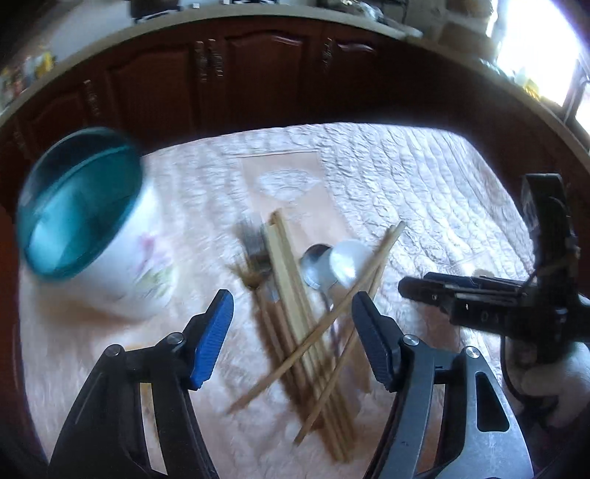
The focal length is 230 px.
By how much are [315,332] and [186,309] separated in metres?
0.115

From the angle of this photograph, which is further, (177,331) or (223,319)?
(177,331)

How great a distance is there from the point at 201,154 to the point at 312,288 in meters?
0.192

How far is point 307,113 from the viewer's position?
32.57 inches

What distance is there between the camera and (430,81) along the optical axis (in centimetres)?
60.6

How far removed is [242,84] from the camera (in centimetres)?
63.9

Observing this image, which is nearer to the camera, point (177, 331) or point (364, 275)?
point (177, 331)

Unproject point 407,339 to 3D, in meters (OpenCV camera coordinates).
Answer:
(0.044, 0.037, 0.072)

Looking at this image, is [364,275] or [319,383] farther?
[364,275]

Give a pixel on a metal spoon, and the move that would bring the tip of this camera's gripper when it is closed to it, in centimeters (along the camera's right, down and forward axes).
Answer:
[312,265], offset (2.0, -1.2, 8.3)

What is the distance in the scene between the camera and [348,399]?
0.146m

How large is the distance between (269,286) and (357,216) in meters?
0.130

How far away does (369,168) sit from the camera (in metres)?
0.282

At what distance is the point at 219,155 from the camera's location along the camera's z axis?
0.241m

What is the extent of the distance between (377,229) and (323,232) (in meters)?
0.066

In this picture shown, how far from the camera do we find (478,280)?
0.531 ft

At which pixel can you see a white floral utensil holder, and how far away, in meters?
[111, 235], 0.094 meters

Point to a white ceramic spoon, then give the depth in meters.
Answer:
[350, 258], 0.220 meters

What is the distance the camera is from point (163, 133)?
0.668m

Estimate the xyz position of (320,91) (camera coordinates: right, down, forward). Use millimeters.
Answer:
(113, -593, 755)
